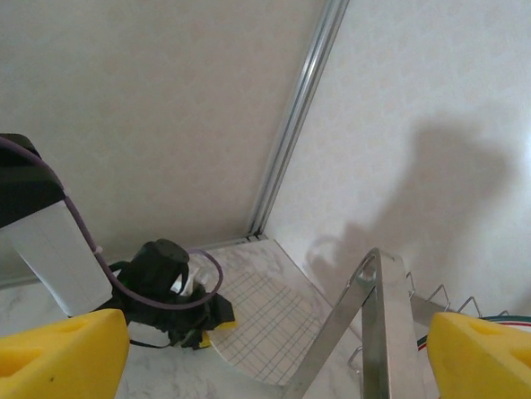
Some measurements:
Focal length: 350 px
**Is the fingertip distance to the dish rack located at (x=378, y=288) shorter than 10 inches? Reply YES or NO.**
YES.

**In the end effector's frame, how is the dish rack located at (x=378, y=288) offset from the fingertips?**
Right 2.7 inches; down 3.4 inches; forward 4.7 inches.

